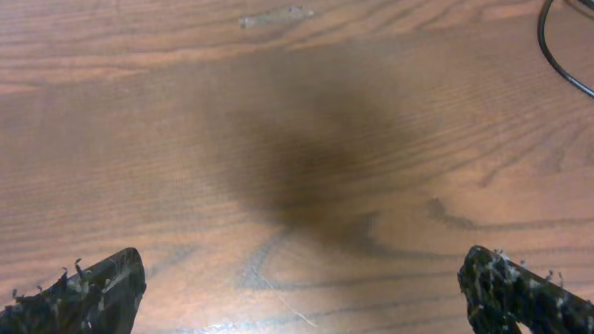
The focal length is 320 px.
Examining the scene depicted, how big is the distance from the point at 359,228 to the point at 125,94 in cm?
25.5

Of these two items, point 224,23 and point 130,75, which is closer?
point 130,75

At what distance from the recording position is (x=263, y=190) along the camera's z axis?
28.1 cm

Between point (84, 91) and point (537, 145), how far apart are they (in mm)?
442

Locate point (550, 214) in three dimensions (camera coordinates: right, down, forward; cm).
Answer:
(22.6, 4.3, 28.0)

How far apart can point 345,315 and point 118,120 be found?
26.7 cm

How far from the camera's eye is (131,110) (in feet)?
0.993

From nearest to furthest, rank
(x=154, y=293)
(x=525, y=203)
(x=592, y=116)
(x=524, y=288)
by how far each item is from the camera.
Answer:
(x=524, y=288) → (x=154, y=293) → (x=525, y=203) → (x=592, y=116)

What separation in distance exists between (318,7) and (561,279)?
0.345 m

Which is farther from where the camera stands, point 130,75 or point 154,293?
point 130,75

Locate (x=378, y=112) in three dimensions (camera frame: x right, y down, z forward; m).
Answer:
(0.079, -0.053, 0.308)

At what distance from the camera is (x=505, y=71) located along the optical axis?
327 mm

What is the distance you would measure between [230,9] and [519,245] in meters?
0.364

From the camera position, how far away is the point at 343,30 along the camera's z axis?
339 millimetres

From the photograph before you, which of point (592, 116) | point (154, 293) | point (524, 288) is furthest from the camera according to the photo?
point (592, 116)

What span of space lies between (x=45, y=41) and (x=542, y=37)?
20.76 inches

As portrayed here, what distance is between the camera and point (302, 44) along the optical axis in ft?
1.088

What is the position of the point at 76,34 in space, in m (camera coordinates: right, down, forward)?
(-0.231, -0.138, 0.329)

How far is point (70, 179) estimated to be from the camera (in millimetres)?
279

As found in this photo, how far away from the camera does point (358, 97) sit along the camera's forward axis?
1.026ft

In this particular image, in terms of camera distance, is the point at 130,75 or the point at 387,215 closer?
the point at 387,215

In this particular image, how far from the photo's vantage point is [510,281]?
2.89 inches

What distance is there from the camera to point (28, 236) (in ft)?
0.864
